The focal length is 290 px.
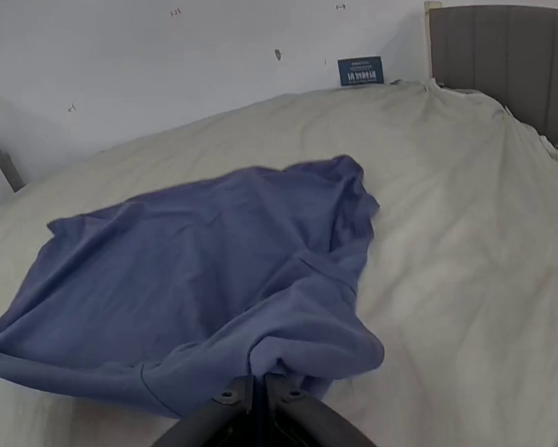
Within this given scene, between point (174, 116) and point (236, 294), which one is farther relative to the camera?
point (174, 116)

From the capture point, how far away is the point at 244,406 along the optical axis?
7.6 centimetres

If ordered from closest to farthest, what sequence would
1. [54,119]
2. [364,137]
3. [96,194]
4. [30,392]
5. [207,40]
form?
1. [30,392]
2. [364,137]
3. [96,194]
4. [207,40]
5. [54,119]

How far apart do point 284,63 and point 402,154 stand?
78.3cm

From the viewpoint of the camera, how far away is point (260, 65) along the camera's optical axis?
3.377ft

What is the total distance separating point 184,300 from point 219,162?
380 mm

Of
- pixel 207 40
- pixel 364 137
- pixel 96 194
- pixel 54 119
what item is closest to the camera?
pixel 364 137

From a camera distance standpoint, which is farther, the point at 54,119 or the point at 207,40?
the point at 54,119

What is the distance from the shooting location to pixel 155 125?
3.798ft

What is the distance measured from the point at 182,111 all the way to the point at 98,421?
117.5 centimetres

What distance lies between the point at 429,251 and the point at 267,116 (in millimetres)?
681

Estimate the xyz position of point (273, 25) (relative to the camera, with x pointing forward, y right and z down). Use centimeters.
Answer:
(93.6, -1.1, -76.0)

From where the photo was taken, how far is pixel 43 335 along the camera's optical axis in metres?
0.26

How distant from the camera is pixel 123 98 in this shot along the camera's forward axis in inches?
42.31

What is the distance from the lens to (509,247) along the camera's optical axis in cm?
26.4

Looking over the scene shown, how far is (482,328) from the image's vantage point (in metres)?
0.21

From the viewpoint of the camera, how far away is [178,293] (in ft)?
0.94

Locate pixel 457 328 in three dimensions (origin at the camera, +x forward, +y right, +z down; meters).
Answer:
(0.215, 0.163, 0.090)

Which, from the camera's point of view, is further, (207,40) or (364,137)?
(207,40)

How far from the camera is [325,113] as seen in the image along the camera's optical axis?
0.73 meters

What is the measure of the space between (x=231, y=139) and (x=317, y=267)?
52.8cm

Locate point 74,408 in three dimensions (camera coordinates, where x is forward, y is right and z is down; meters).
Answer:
(0.208, -0.221, 0.194)

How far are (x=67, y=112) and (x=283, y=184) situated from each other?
1333 mm
